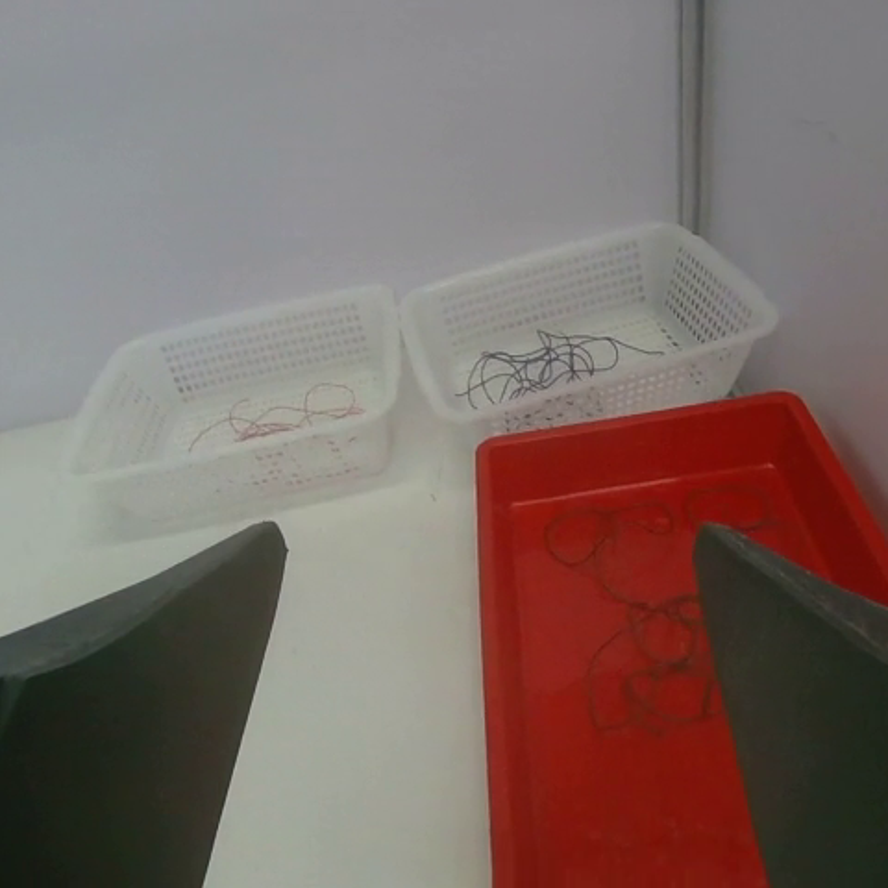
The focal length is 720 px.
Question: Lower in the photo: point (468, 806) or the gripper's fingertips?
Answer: In the photo, point (468, 806) appears lower than the gripper's fingertips.

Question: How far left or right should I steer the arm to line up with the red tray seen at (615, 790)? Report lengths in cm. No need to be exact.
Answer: 8 centimetres right, roughly.

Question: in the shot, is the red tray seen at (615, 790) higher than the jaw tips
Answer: No.

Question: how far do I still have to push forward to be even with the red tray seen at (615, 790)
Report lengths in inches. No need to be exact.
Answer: Around 2 inches forward.

